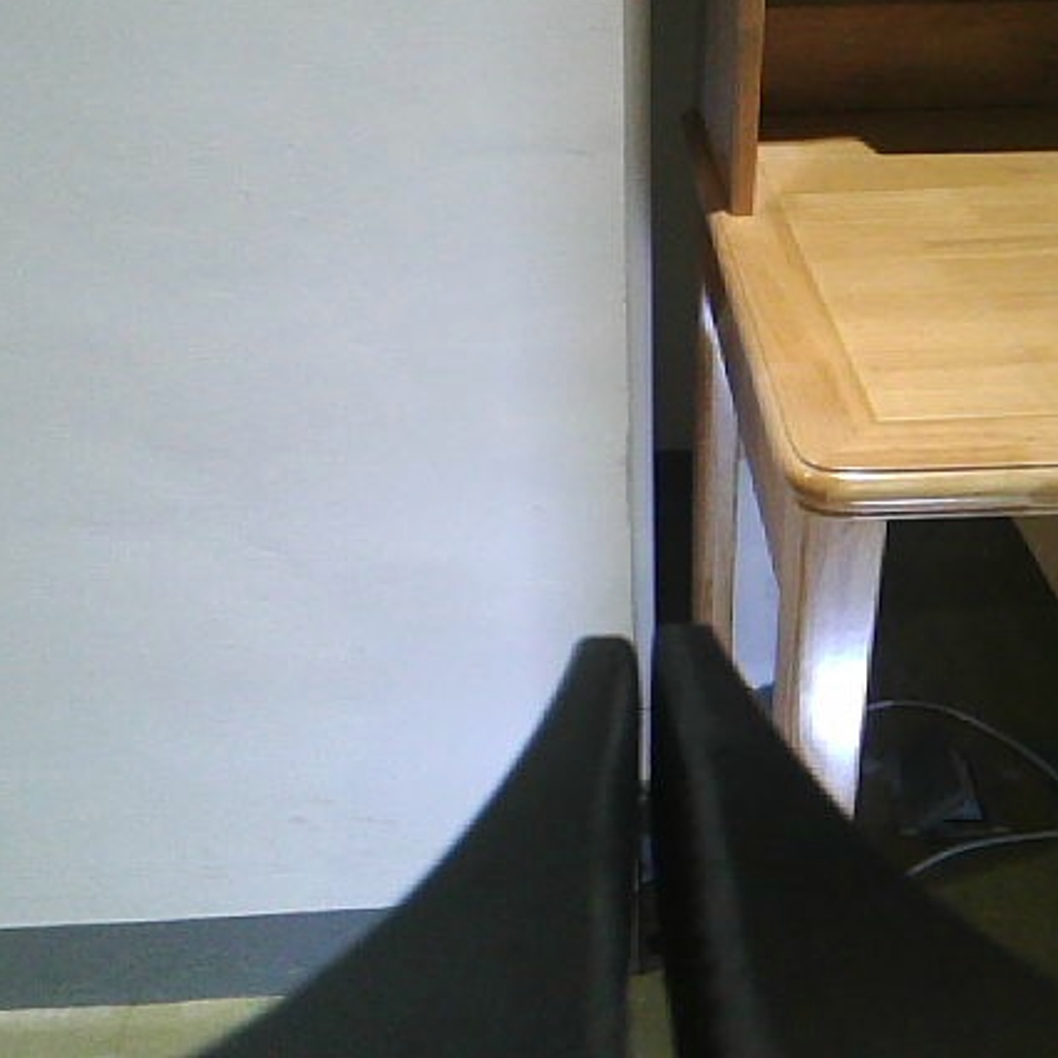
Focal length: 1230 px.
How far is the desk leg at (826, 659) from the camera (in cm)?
58.0
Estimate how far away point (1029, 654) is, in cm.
147.3
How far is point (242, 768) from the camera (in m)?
0.89
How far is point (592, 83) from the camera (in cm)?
71.3
